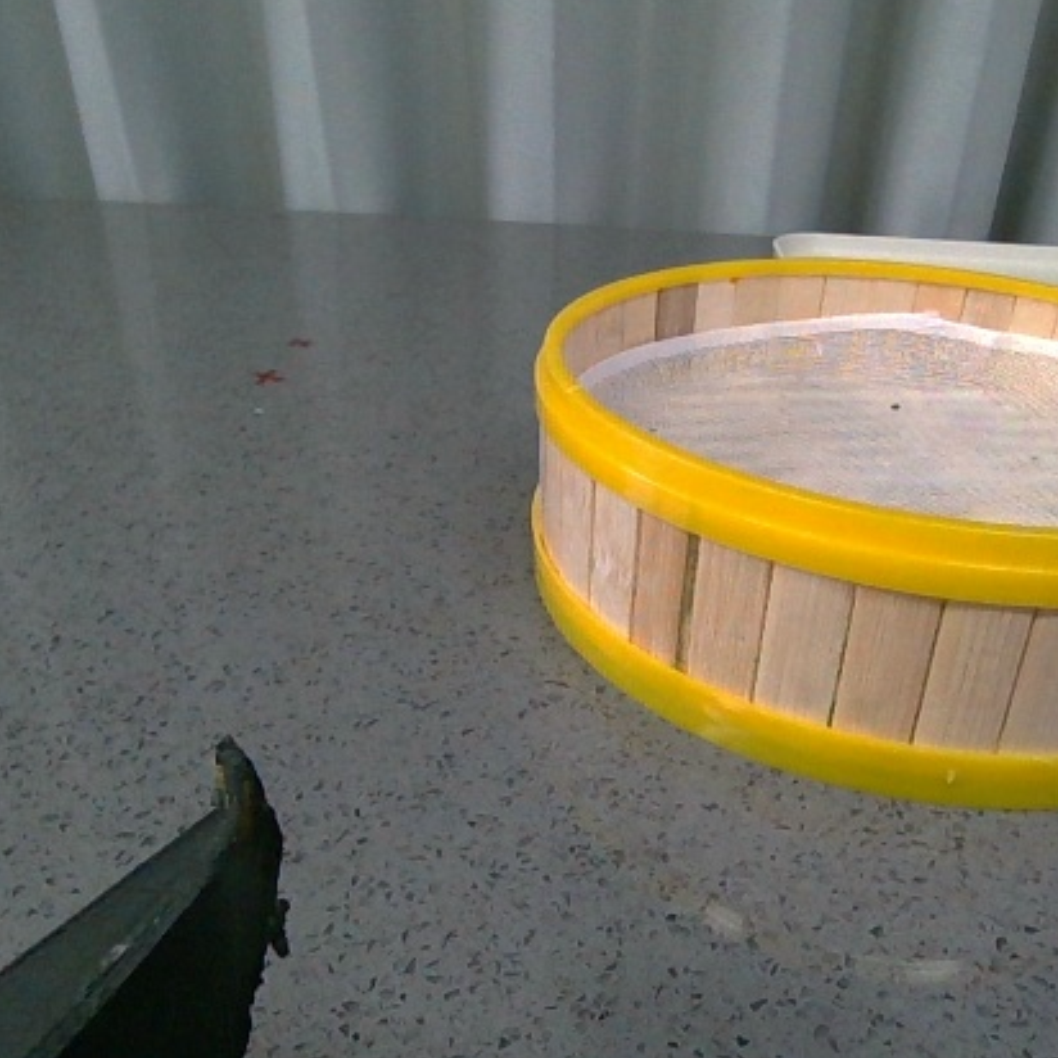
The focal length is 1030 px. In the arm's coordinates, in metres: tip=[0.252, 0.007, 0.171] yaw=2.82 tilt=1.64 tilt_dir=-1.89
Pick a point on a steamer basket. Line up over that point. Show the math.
Steamer basket: at (882, 648)
Going straight down, the gripper lands: below the image
Error right in the image: about 0.048 m
Error up in the image: about 0.102 m
Image right, in the arm's axes = (cos(yaw), sin(yaw)) = (cos(2.82), sin(2.82)) = (-0.949, 0.316)
Image up, in the arm's axes = (-sin(yaw), cos(yaw)) = (-0.316, -0.949)
Move = error right * image right + error up * image up = 0.048 * (-0.949, 0.316) + 0.102 * (-0.316, -0.949) = (-0.078, -0.082) m
Goal = tip + move = (0.252, 0.007) + (-0.078, -0.082) = (0.174, -0.075) m
Distance to move = sqrt((-0.078)^2 + (-0.082)^2) = 0.113 m
Lined up to begin with (within 0.02 m)? 0.113 >= 0.02, so no
